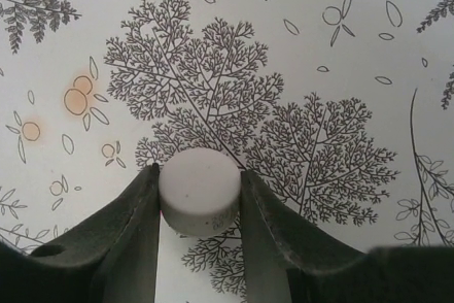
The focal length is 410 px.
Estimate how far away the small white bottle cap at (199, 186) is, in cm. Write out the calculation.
True span ≈ 3.0 cm
Opposite edges: (199, 148), (199, 236)
Span in the image = 236 - 148 = 88 px
Distance = focal length · true span / span in the image = 410 · 3.0 / 88 = 14.0 cm
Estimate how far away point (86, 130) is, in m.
0.17
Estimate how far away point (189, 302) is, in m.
0.16
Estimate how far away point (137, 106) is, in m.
0.16
